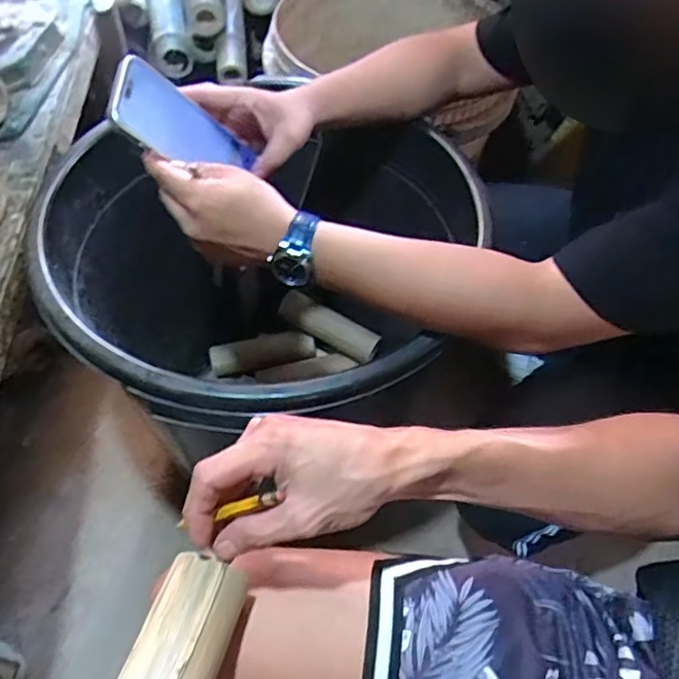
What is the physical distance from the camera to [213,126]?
23.57 inches

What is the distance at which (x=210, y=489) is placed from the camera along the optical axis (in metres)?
0.35

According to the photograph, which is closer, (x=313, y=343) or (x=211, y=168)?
(x=211, y=168)

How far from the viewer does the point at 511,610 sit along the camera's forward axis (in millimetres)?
413

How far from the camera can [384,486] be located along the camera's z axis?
0.35 metres

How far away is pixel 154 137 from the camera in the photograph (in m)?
0.53

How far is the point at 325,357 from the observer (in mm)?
1048

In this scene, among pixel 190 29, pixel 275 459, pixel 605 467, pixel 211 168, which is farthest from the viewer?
pixel 190 29

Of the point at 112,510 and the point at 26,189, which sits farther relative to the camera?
the point at 112,510

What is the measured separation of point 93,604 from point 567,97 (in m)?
0.98

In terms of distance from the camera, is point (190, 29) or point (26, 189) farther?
point (190, 29)

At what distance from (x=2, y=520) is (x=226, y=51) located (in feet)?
2.85

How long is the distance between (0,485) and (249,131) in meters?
0.80

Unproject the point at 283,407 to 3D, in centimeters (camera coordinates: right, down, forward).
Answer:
(-4.8, 5.9, 51.5)

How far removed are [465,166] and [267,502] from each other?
0.47 m

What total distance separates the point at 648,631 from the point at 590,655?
41 millimetres

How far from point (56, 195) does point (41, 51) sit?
0.28 metres

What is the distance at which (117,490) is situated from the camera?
3.269 ft

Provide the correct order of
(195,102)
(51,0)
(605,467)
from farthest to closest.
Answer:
(51,0), (195,102), (605,467)

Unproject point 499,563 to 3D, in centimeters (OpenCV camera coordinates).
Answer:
(12.3, 17.3, 46.0)

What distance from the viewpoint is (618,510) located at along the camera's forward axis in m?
0.40

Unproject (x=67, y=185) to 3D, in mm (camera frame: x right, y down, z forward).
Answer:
(-298, -169, 653)

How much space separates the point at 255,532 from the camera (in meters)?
0.35
